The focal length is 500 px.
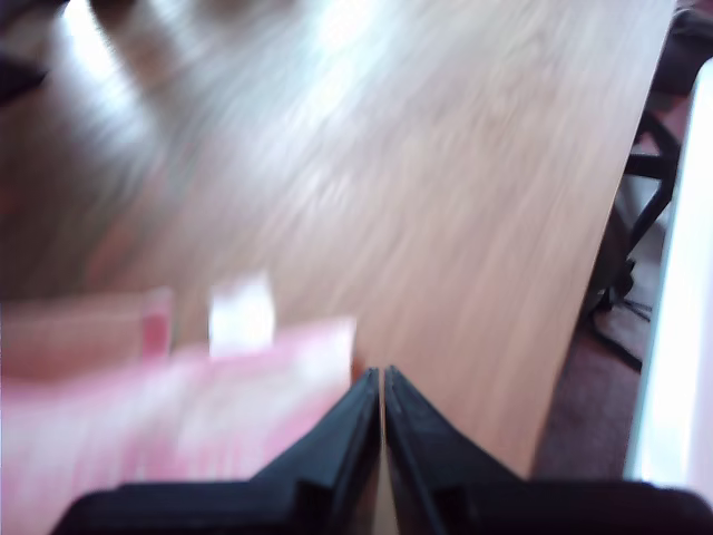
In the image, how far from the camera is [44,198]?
316 mm

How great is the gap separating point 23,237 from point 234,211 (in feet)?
0.398

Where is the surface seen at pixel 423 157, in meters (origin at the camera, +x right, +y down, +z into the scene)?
(0.037, -0.073, 0.316)

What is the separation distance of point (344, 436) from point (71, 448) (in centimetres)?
16.2

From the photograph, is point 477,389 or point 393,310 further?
point 393,310

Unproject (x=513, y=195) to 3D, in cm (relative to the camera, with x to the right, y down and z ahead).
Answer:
(8.5, -4.4, 28.7)

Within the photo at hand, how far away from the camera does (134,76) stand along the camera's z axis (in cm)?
42.1

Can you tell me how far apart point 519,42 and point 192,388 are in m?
0.363

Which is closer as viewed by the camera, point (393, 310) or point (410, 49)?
point (393, 310)

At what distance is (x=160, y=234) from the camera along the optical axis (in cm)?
28.6

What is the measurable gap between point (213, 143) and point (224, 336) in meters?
0.165

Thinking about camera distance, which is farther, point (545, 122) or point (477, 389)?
point (545, 122)

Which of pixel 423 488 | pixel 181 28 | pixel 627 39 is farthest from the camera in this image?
pixel 181 28

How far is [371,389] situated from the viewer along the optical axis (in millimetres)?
116

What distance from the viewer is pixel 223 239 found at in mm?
279

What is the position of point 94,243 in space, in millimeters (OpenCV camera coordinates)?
(-151, -17, 284)

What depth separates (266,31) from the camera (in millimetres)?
461

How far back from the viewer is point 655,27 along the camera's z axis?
1.344 ft

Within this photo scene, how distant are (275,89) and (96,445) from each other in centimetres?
28.2

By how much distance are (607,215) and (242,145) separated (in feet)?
0.753

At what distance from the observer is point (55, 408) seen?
0.708 ft

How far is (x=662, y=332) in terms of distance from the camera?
0.220 meters

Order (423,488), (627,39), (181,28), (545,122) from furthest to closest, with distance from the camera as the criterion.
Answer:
1. (181,28)
2. (627,39)
3. (545,122)
4. (423,488)
